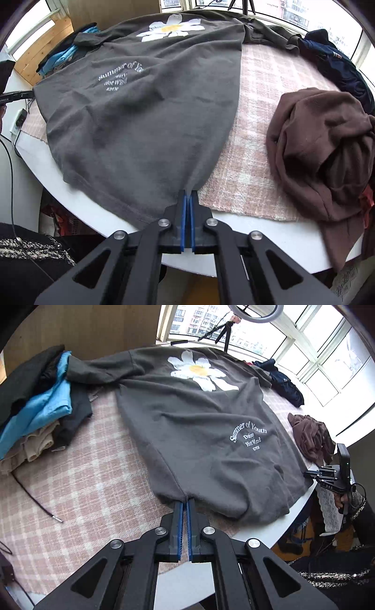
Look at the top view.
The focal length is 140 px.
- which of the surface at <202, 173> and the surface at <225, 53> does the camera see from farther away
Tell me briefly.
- The surface at <225, 53> is the farther one.
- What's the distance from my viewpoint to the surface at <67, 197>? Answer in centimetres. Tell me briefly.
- About 14.3 centimetres.
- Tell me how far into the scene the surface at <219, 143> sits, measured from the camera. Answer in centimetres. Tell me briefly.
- Its depth is about 13.7 centimetres.
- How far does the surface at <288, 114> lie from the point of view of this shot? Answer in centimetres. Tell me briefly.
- It's roughly 11.3 centimetres from the lens.
